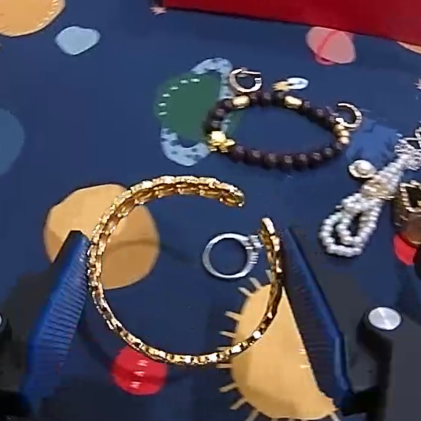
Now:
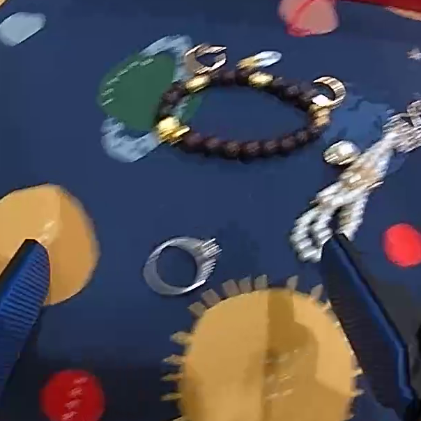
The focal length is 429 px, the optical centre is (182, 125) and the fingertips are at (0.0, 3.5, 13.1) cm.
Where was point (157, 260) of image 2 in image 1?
[211, 250]
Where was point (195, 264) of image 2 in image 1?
[245, 254]
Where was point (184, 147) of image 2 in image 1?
[231, 156]
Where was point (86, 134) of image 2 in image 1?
[144, 141]
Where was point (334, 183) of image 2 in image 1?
[355, 193]
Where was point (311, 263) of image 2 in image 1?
[335, 256]
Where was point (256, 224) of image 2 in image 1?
[292, 223]
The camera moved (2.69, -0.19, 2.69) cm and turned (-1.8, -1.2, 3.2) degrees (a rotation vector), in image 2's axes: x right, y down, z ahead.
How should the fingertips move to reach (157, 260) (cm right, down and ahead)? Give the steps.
Match in image 1: (211, 250)
Lens distortion: small
Corrected for the turn = (211, 250) rotated by (1.8, 1.2, -3.2) degrees = (226, 234)
Shift in x = 226 − 157 = 69 px
Pixels from centre = 226 − 182 = 44 px
Depth = (focal length × move right − pixels from centre × move ahead) / shift = (429 × 2.69 − 44 × 2.69) / 69 = (1154.01 − 118.36) / 69 = 1035.65 / 69 = 15.0 cm
Right of the camera ≈ -0.9 cm
Down from the camera ≈ 4.9 cm
From the fingertips = (right, down, depth) − fingertips = (-0.9, 4.9, 15.0) − (0.0, 3.5, 13.1) = (-0.9, 1.4, 1.9) cm
Is that point where the fingertips would close? no
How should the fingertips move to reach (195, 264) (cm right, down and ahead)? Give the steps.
Match in image 1: (245, 254)
Lens distortion: small
Corrected for the turn = (245, 254) rotated by (1.8, 1.2, -3.2) degrees = (260, 236)
Shift in x = 260 − 195 = 65 px
Pixels from centre = 260 − 182 = 78 px
Depth = (focal length × move right − pixels from centre × move ahead) / shift = (429 × 2.69 − 78 × 2.69) / 65 = (1154.01 − 209.82) / 65 = 944.19 / 65 = 14.5 cm
Right of the camera ≈ 0.5 cm
Down from the camera ≈ 4.9 cm
From the fingertips = (right, down, depth) − fingertips = (0.5, 4.9, 14.5) − (0.0, 3.5, 13.1) = (0.5, 1.4, 1.4) cm
Is that point where the fingertips would close? maybe
